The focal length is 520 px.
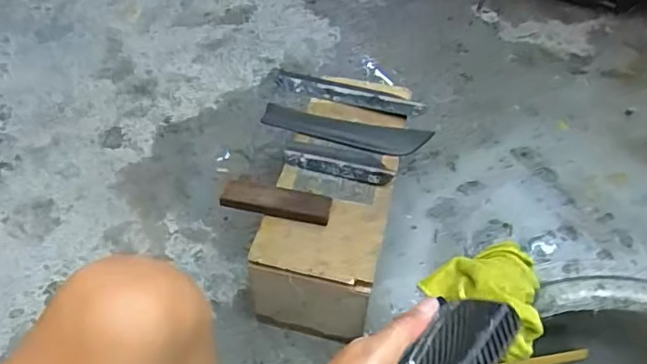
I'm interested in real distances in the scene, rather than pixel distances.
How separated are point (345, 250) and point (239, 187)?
0.18m

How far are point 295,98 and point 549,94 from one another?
61.0 centimetres

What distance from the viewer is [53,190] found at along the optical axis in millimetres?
1040

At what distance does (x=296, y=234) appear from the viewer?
0.74 meters

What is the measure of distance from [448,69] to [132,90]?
0.76 metres

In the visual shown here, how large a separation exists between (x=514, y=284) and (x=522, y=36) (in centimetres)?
94.5

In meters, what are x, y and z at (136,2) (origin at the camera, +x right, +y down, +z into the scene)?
(-0.531, -0.510, 1.482)

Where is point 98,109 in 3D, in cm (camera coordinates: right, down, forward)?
(-50.8, -16.3, 117.6)

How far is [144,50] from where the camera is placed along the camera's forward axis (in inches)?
52.66

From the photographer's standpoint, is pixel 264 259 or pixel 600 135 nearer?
pixel 264 259

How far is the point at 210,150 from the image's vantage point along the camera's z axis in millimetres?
1099

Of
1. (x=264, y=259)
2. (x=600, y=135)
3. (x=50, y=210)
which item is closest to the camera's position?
(x=264, y=259)

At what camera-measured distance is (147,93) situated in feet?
4.06

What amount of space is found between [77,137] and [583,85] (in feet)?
3.75

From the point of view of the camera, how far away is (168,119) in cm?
118.0

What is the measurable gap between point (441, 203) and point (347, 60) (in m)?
0.48

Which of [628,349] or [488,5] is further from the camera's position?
[488,5]

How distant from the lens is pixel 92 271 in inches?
14.78

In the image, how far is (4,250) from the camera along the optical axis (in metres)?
0.94

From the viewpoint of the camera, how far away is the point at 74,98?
120.3 cm

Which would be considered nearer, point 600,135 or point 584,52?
point 600,135

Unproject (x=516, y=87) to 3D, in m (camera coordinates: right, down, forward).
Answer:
(0.447, -0.218, 1.207)

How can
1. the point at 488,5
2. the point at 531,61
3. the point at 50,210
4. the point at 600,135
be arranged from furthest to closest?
the point at 488,5, the point at 531,61, the point at 600,135, the point at 50,210
